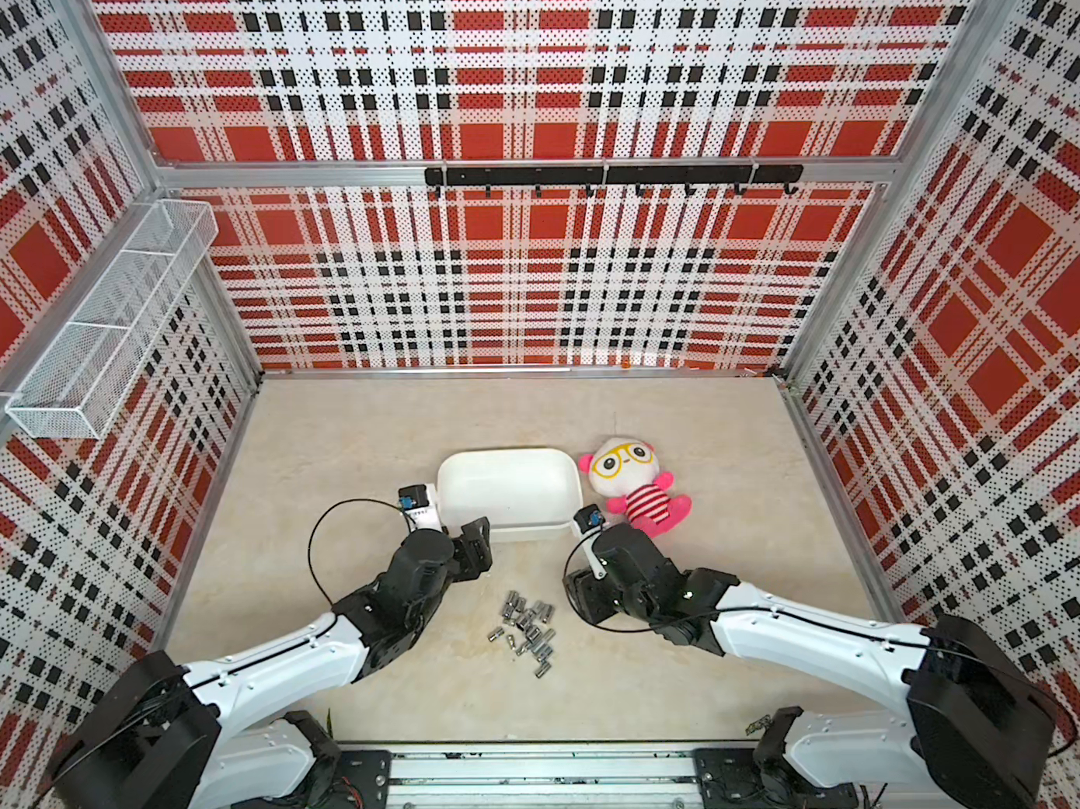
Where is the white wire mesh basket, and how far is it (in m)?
(71, 389), 0.694 m
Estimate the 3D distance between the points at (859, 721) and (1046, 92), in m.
0.777
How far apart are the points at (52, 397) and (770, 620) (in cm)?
83.1
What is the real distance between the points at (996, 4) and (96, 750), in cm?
127.3
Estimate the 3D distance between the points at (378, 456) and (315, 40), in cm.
67.0
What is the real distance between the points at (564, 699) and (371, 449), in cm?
57.6
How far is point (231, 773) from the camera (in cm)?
52.0
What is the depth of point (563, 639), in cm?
87.3
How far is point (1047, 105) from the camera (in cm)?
69.4
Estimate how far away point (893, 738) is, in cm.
50.8
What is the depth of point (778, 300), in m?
1.143
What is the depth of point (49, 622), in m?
0.713
